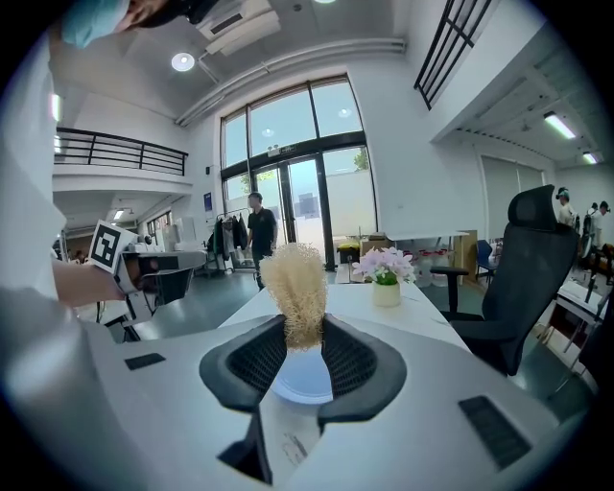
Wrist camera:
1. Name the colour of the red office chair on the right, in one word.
Black, not red.
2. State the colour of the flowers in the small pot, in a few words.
Pale pink or lilac.
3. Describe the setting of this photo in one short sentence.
It is a bright, high-ceilinged indoor workspace with tall glass doors and a balcony.
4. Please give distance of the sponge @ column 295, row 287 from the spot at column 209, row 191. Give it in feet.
I get 13.2 feet.
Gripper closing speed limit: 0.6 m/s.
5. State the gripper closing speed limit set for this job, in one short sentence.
The gripper closing speed limit is 0.6 m/s.
